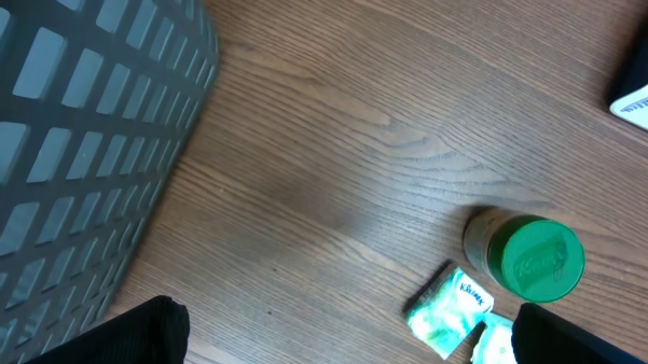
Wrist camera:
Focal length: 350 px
Operator: Left or right of the gripper: the grey plastic lattice basket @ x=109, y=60?
1. left
2. right
Robot: 1
Operator: vertical distance from gripper axis to the grey plastic lattice basket (gripper frame)?
1. up: 5.7 cm
2. down: 5.7 cm
Robot: 1
Operator: how far are the fingertips from the jar?
1. 21.6 cm
2. 6.9 cm
3. 12.2 cm
4. 3.9 cm
Robot: 1
Operator: How far does the grey plastic lattice basket lie from the point of view of this shot?
1. 73.7 cm
2. 16.1 cm
3. 157.9 cm
4. 34.4 cm
Robot: 2
